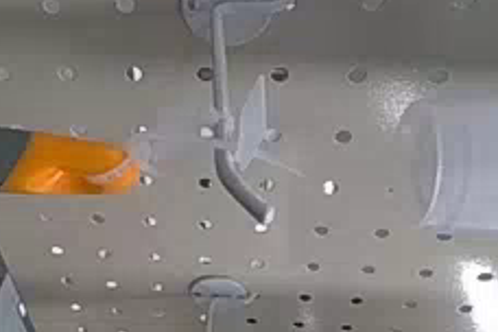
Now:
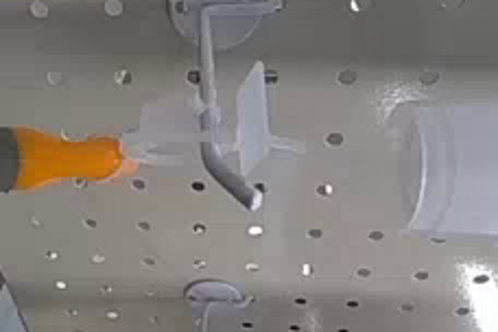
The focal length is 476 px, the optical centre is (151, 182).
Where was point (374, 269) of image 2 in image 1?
[379, 267]
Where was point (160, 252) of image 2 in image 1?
[166, 248]
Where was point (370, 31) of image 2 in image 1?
[381, 29]
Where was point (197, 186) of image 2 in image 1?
[204, 183]
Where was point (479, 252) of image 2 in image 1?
[484, 250]
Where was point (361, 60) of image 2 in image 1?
[371, 58]
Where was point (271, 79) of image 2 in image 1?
[280, 77]
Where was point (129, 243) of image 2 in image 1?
[136, 239]
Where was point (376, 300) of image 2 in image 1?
[380, 297]
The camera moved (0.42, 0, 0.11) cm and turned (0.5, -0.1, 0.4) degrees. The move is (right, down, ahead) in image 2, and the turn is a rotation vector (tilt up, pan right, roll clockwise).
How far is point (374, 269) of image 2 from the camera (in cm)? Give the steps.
Match in image 1: (379, 267)
Lens distortion: small
With the camera's turn undone = (379, 267) rotated by (-0.5, 0.1, -0.4) degrees = (381, 270)
Parallax in x = 381 - 374 = 7 px, too small to triangulate
Depth by eye ≈ 24.8 cm
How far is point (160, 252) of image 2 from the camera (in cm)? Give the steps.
Match in image 1: (166, 248)
Lens distortion: small
With the camera's turn undone = (166, 248) rotated by (-0.5, 0.1, -0.4) degrees = (167, 252)
Parallax in x = 167 - 160 = 7 px, too small to triangulate
Depth by eye ≈ 26.3 cm
